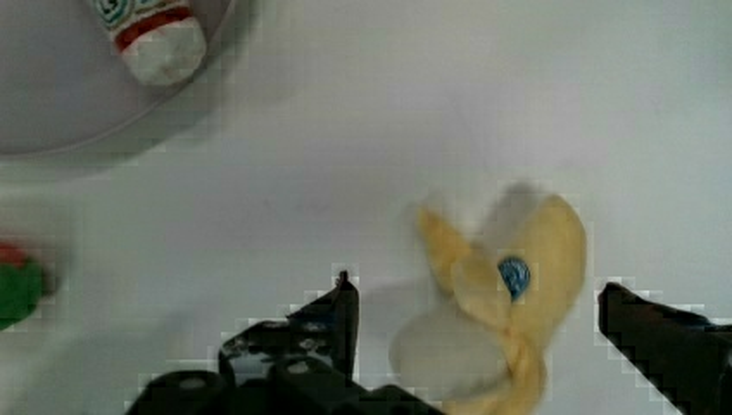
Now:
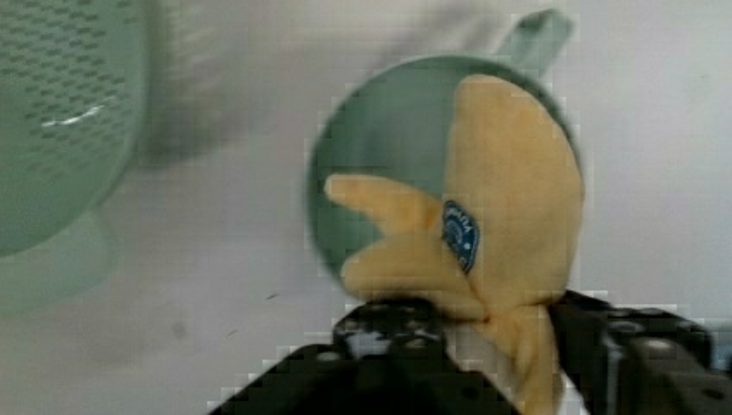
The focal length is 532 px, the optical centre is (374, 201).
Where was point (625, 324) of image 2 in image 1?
on the gripper
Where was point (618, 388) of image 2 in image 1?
on the gripper
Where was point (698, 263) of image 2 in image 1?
out of view
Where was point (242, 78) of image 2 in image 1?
out of view
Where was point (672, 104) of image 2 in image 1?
out of view
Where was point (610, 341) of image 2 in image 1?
on the gripper
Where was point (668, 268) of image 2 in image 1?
out of view
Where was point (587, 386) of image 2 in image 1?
on the gripper
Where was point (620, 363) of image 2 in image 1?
on the gripper
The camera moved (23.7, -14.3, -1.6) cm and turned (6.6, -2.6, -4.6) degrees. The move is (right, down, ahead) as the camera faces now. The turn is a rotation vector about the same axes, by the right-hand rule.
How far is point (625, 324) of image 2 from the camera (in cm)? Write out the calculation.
Match in image 1: it moves with the camera, so can't triangulate
Depth ≈ 12.9 cm
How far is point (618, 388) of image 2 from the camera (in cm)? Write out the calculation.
Match in image 1: it moves with the camera, so can't triangulate
Depth ≈ 11.9 cm
